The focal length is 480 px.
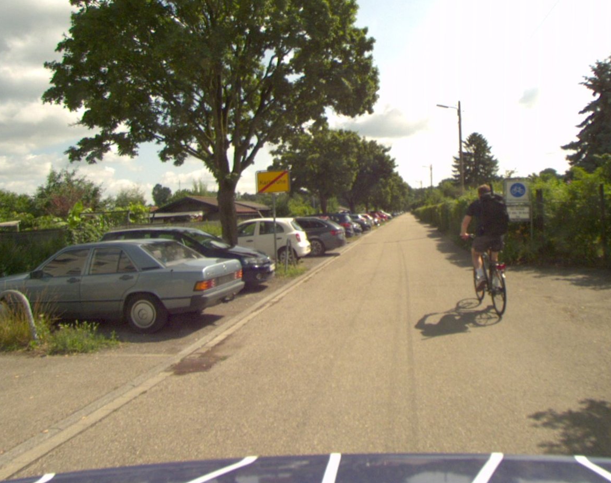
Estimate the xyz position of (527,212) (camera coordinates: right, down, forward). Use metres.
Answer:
(5.77, -0.76, 11.97)

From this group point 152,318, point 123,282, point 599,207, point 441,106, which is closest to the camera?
point 152,318

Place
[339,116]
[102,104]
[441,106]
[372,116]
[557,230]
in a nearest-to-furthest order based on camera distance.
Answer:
[557,230]
[102,104]
[339,116]
[372,116]
[441,106]

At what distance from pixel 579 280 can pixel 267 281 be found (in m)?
6.62

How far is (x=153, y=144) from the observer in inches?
556

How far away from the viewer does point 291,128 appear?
15.1 metres

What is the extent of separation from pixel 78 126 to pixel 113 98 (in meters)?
1.65

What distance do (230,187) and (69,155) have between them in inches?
175

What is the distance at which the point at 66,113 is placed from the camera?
464 inches

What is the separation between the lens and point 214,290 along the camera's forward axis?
7404 mm

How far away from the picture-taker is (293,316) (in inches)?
332

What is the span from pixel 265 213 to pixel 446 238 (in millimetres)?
19280

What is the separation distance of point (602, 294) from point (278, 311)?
18.8 ft

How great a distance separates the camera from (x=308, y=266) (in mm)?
15466

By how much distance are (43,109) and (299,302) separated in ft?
25.3

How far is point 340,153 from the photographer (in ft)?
89.5

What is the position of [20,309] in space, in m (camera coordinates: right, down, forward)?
(-3.77, 0.88, 6.69)

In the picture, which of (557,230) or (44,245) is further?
(44,245)

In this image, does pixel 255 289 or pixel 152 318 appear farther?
pixel 255 289

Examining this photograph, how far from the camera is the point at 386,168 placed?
40669mm

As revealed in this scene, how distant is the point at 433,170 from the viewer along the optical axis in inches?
2468

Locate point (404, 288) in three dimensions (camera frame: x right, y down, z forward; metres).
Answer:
(2.18, 1.00, 10.30)

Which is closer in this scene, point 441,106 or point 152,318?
point 152,318
